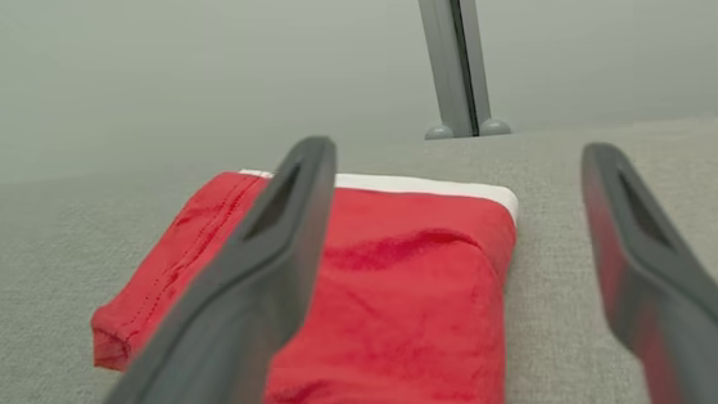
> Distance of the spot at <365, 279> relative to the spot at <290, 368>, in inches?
1.8
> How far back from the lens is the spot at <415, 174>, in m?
0.434
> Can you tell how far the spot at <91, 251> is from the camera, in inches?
17.4
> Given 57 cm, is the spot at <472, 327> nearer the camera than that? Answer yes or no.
yes
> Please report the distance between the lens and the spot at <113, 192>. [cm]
53.4
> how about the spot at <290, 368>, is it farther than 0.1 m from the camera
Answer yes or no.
yes
